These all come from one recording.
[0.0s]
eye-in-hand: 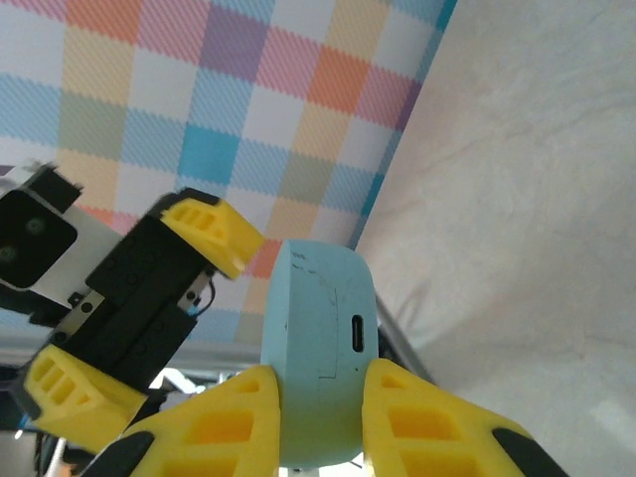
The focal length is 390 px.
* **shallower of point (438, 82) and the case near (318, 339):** case near (318, 339)
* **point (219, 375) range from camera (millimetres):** 742
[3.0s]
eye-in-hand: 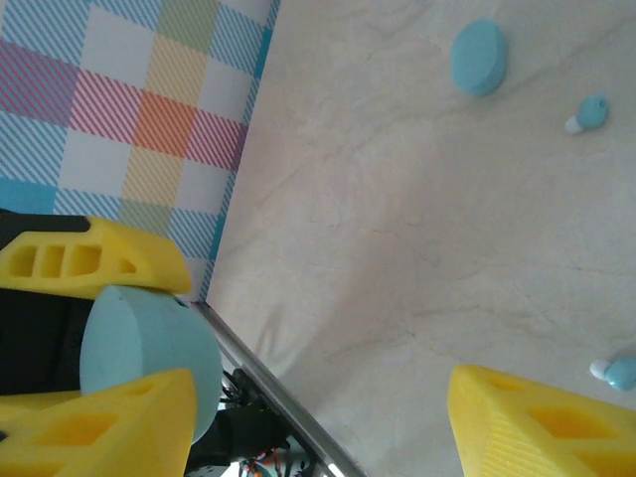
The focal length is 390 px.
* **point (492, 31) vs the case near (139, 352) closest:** case near (139, 352)
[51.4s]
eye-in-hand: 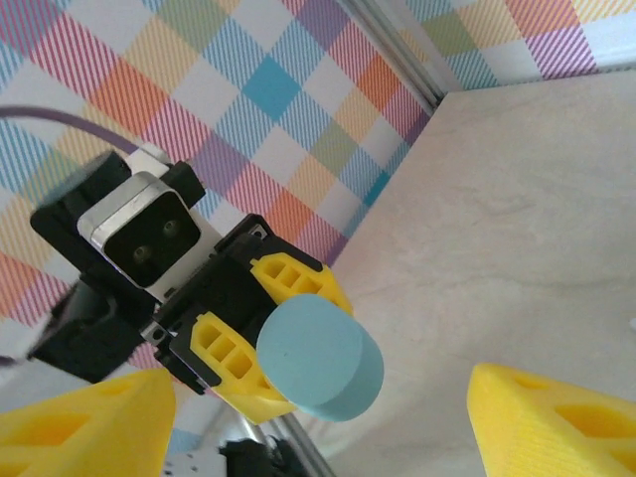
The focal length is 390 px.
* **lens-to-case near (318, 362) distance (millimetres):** 144
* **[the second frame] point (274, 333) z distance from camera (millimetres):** 531
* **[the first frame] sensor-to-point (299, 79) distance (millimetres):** 628
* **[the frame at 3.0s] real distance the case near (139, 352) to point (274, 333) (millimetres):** 447
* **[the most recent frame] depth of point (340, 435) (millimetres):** 565
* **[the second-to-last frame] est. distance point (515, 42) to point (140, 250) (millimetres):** 341
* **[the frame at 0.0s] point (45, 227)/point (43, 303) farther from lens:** point (43, 303)
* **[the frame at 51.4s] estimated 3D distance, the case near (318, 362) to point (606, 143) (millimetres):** 562
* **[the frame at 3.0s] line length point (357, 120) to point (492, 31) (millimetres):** 175
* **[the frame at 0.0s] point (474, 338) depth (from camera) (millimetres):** 437
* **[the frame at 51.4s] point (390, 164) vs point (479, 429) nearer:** point (479, 429)
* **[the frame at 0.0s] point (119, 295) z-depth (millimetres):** 225
